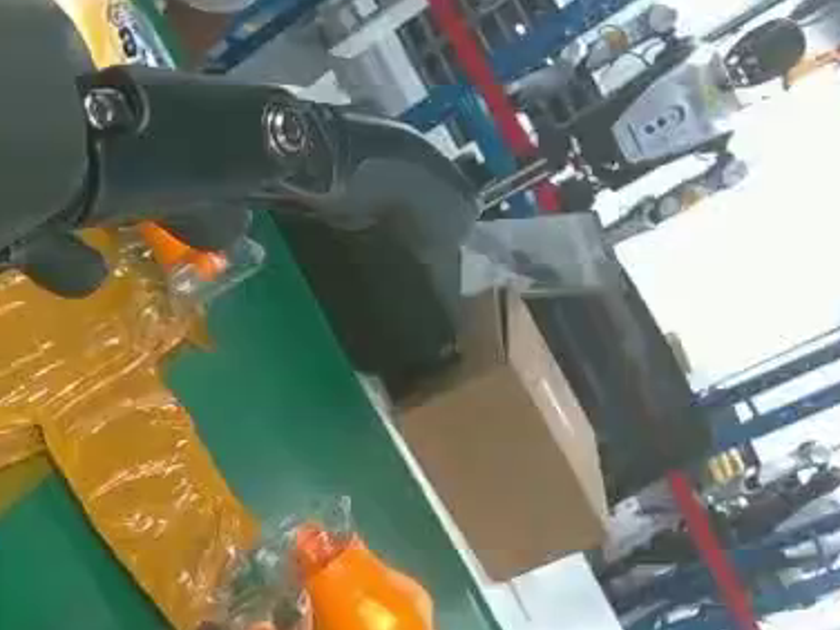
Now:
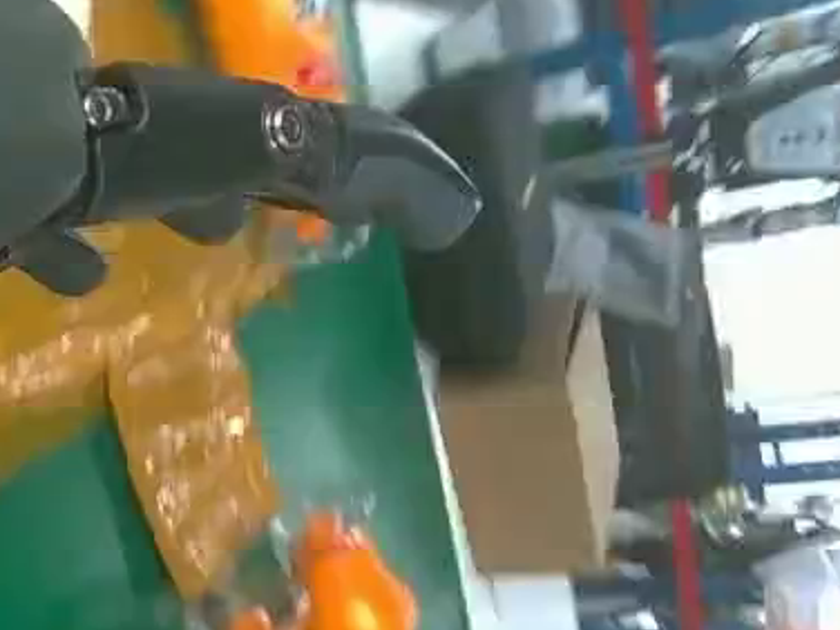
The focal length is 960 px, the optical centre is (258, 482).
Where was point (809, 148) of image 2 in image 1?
[674, 129]
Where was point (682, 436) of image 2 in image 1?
[656, 420]
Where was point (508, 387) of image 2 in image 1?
[456, 384]
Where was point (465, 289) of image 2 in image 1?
[385, 307]
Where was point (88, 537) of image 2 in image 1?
[65, 590]
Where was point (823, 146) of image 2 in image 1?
[686, 123]
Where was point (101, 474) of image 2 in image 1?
[62, 527]
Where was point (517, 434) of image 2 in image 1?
[481, 428]
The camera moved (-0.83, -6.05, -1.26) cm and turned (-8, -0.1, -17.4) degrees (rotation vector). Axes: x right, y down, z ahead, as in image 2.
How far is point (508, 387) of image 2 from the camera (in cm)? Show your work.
Match in image 1: (456, 384)
Lens distortion: small
Corrected for the turn = (456, 384) rotated by (8, 0.1, 17.4) degrees = (503, 314)
Parallax in y = 314 − 387 = -73 px
Pixels from centre = 314 − 482 = -168 px
Depth = (focal length × move down − pixels from centre × move ahead) / parallax = (960 × (-6.05) − (-168) × (-1.26)) / (-73) = (-5808 − 211.68) / (-73) = -6019.68 / (-73) = 82.5 cm
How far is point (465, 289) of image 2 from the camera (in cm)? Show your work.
Match in image 1: (385, 307)
Lens distortion: small
Corrected for the turn = (385, 307) rotated by (8, 0.1, 17.4) degrees = (460, 215)
Parallax in y = 215 − 289 = -74 px
Pixels from centre = 215 − 482 = -267 px
Depth = (focal length × move down − pixels from centre × move ahead) / parallax = (960 × (-6.05) − (-267) × (-1.26)) / (-74) = (-5808 − 336.42) / (-74) = -6144.42 / (-74) = 83.0 cm
